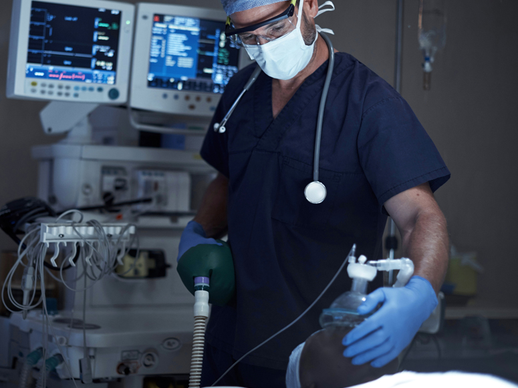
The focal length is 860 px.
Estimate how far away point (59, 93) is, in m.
2.44
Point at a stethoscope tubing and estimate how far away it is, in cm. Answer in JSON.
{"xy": [323, 107], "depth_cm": 173.1}
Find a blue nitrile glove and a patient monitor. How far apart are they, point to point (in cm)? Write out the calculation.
Blue nitrile glove: pixel (390, 322), depth ≈ 136.4 cm
Patient monitor: pixel (69, 49), depth ≈ 247.2 cm
Offset across the image ≈ 92.7 cm
Depth offset = 247.2 − 136.4 = 110.8 cm
Total distance = √(offset across the image² + depth offset²) = √(92.7² + 110.8²) = 144.5 cm
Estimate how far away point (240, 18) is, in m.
1.83
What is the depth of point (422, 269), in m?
1.51
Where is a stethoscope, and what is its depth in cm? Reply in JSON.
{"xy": [315, 184], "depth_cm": 166.3}
